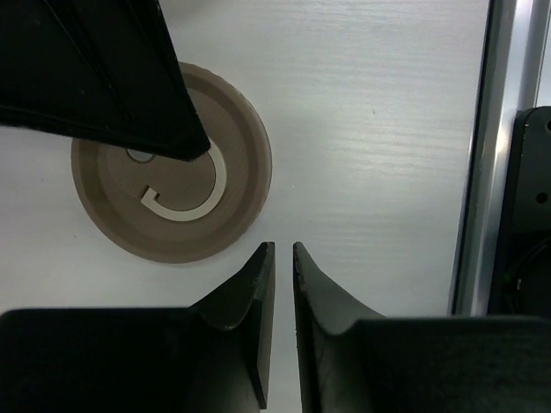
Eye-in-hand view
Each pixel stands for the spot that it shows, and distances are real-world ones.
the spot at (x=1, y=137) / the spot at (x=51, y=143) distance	33 mm
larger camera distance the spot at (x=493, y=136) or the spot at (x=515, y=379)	the spot at (x=493, y=136)
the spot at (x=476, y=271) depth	211 mm
